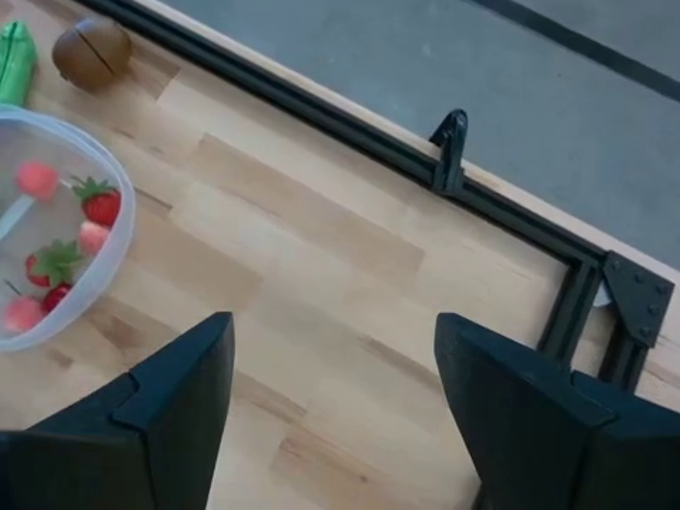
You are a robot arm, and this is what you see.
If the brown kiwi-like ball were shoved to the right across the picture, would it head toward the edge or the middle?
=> the middle
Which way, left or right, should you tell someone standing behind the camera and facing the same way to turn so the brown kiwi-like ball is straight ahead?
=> left
